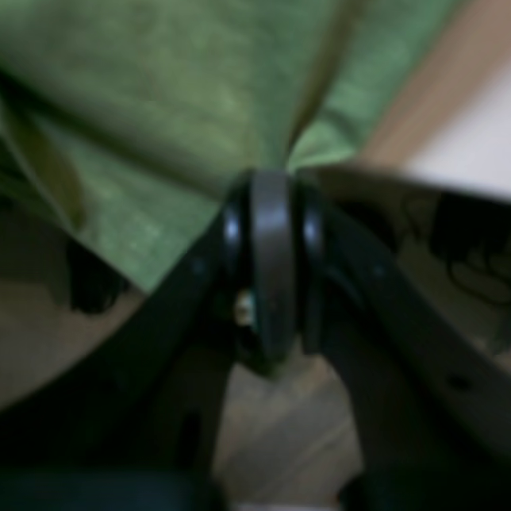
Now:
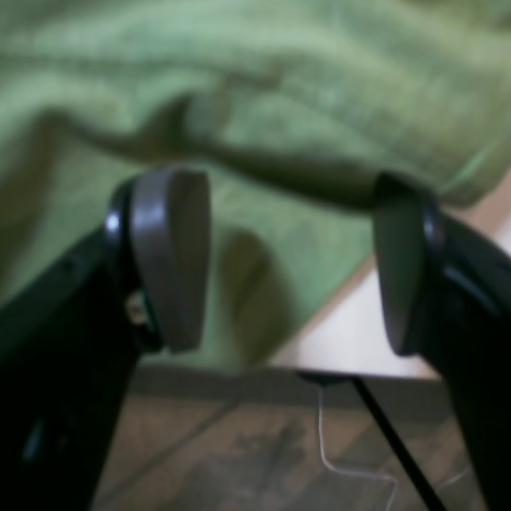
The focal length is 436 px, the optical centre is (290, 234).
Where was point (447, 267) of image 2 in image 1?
on the gripper
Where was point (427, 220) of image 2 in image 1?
on the gripper
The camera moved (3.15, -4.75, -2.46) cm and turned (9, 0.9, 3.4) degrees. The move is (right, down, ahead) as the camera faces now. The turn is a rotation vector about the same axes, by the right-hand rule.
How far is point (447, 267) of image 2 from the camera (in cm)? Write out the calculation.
In image 1: it moves with the camera, so can't triangulate
Estimated depth ≈ 8.0 cm
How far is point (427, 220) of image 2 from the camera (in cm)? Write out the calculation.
In image 1: it moves with the camera, so can't triangulate
Estimated depth ≈ 8.5 cm
